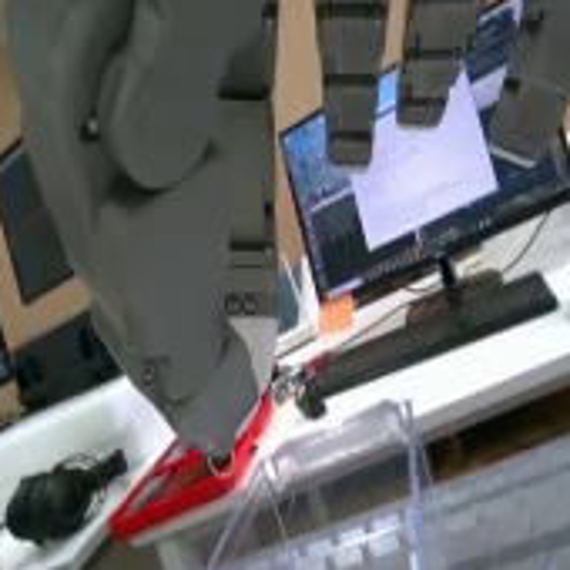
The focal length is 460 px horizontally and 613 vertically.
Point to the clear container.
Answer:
(420, 534)

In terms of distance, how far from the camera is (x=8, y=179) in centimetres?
133.1

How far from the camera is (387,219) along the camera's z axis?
950mm

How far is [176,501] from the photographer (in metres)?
0.651

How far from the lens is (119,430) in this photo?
3.166 ft

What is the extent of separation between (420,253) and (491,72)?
29.7cm

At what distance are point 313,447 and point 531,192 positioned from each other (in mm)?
739

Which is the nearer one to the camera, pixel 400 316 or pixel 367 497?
pixel 367 497

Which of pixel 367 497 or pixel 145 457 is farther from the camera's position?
pixel 145 457

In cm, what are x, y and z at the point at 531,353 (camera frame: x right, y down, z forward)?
(32.2, 6.8, 57.6)

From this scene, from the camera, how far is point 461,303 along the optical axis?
2.764 feet

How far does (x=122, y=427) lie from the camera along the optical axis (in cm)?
96.3

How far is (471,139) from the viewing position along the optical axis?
0.881m

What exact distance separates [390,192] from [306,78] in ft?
6.207

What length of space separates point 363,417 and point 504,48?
2.593ft

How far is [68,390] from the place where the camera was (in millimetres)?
1122

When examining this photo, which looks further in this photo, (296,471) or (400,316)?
(400,316)

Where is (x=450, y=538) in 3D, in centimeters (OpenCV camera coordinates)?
(9.8, 11.3, 26.3)
